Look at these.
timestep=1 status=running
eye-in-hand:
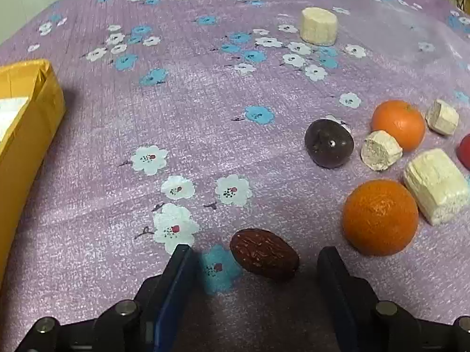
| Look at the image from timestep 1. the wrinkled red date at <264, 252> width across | 18 millimetres |
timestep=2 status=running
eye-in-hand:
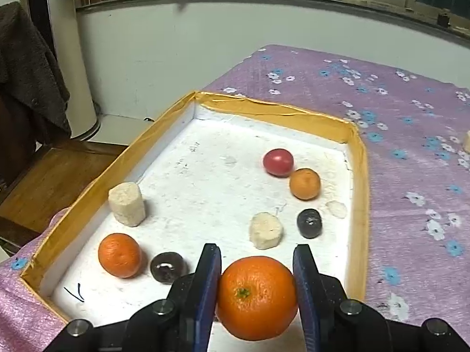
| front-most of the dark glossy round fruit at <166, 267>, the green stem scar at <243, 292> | the green stem scar |
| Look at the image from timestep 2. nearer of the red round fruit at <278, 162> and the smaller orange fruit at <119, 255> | the smaller orange fruit |
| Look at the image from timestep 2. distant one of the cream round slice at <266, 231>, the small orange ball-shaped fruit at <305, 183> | the small orange ball-shaped fruit |
